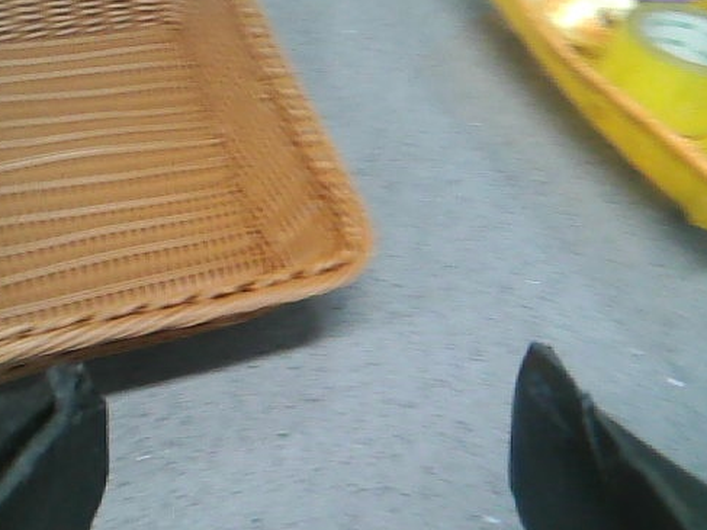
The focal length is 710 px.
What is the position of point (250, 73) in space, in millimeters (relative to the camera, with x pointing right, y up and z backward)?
(-62, 116, -429)

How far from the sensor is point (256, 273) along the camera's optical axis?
1.242 ft

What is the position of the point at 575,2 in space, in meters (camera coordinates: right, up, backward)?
(0.171, 0.203, -0.561)

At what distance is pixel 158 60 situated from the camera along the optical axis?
49.4 centimetres

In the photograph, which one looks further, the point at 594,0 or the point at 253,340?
the point at 594,0

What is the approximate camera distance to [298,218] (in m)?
0.372

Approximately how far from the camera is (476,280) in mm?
417

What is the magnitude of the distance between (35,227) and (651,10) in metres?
0.466

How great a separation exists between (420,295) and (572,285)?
3.71 inches

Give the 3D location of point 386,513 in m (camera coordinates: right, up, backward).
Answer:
(0.015, -0.109, -0.315)

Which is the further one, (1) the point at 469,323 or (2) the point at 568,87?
(2) the point at 568,87

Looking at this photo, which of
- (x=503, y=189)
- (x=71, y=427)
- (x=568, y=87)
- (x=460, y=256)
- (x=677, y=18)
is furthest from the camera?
(x=677, y=18)

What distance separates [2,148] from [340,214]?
21.9 cm

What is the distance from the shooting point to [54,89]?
1.512ft

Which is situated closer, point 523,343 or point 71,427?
point 71,427

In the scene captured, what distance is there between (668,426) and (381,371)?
0.483ft

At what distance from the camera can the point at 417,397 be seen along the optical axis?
35.8cm

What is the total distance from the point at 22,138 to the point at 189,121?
0.329 ft

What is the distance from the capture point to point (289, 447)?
329 millimetres

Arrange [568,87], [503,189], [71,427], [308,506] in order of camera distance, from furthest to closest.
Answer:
1. [568,87]
2. [503,189]
3. [308,506]
4. [71,427]

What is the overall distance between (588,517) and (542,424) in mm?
15

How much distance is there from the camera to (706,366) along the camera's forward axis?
39.8 centimetres

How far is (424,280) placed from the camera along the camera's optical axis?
0.411m
